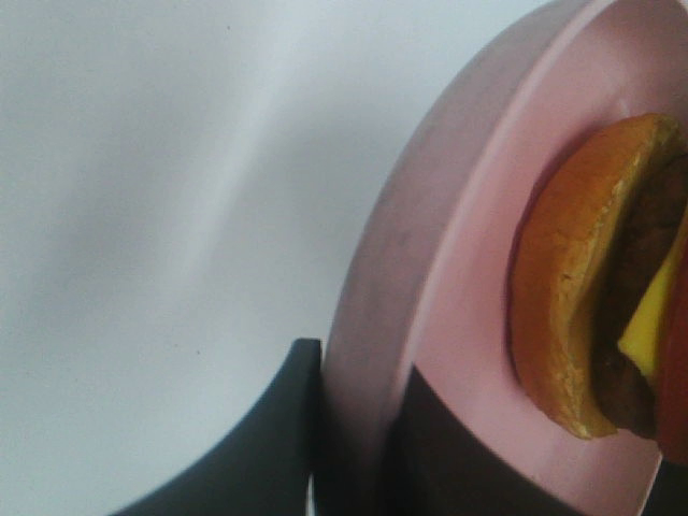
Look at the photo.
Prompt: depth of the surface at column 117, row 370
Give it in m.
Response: 0.231 metres.

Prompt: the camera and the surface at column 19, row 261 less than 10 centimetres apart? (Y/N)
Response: N.

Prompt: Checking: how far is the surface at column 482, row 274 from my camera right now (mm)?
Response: 148 millimetres.

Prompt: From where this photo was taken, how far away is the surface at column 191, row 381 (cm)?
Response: 25.6 centimetres.

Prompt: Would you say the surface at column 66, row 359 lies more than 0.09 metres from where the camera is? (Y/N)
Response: Y.

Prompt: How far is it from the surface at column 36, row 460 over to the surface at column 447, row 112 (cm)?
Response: 21.2 centimetres.

